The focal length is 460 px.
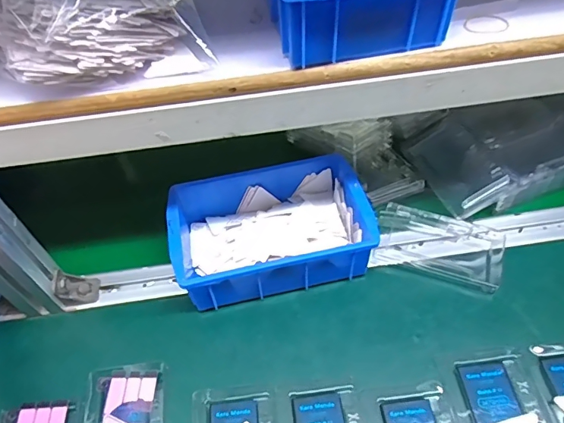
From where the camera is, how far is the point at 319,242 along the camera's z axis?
0.484 meters

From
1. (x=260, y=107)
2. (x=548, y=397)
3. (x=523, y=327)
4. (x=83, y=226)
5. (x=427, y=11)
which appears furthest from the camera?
(x=83, y=226)

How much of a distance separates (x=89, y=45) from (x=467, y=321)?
1.351 feet

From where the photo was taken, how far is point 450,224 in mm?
513

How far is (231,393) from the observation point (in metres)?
0.416

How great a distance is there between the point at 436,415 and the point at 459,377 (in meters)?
0.042

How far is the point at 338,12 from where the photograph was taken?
0.310m

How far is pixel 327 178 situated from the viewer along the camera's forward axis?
0.529 m

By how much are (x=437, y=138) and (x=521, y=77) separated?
184 mm

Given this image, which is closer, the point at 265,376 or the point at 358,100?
the point at 358,100

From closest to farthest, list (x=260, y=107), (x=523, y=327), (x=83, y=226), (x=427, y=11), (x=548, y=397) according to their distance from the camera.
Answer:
1. (x=427, y=11)
2. (x=260, y=107)
3. (x=548, y=397)
4. (x=523, y=327)
5. (x=83, y=226)

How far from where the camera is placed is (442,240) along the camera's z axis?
1.690ft

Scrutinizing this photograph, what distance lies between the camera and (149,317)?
18.53 inches

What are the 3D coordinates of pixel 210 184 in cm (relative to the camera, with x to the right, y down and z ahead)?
(-8.0, -3.0, 51.3)

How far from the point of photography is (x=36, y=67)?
31.5cm

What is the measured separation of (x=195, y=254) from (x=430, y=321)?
25.4cm

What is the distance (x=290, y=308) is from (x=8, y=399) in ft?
0.907

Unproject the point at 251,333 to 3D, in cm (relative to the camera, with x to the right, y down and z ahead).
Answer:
(-3.0, 12.1, 45.0)

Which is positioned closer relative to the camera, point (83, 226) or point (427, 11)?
point (427, 11)

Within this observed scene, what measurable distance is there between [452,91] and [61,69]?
0.298 meters

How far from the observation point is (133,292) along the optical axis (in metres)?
0.497

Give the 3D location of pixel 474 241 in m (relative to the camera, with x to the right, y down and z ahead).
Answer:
(0.211, 0.033, 0.505)

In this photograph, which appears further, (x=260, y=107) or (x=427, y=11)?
(x=260, y=107)
